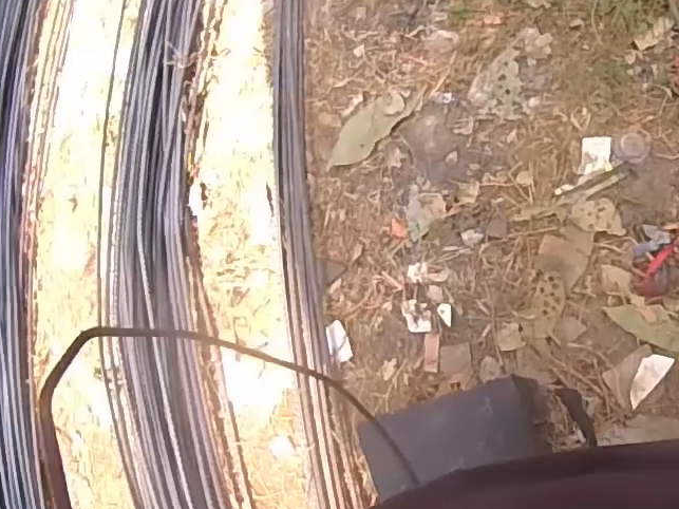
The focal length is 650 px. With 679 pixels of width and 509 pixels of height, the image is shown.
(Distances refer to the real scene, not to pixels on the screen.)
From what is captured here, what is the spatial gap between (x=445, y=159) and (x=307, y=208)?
23.0 cm

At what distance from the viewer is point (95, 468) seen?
3.610 ft

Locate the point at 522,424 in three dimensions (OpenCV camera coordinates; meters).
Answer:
(0.185, 0.181, 0.655)

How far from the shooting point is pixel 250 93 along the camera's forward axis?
114.7 cm

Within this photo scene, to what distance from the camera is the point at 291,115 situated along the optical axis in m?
1.042

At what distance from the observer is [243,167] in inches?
43.49

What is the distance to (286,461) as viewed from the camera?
3.057 feet

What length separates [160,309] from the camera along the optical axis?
1059 millimetres

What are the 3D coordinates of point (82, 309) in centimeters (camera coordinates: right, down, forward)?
(-51.3, 10.6, 119.8)

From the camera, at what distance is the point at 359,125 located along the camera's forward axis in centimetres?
98.5

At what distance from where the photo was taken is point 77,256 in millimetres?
1244

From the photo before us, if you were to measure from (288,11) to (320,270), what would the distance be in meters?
0.482

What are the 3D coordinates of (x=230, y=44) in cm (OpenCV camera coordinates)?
(-22.8, -38.4, 119.5)

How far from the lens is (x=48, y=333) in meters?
1.230

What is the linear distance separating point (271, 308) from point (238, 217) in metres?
0.175

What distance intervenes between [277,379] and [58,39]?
111.8 centimetres
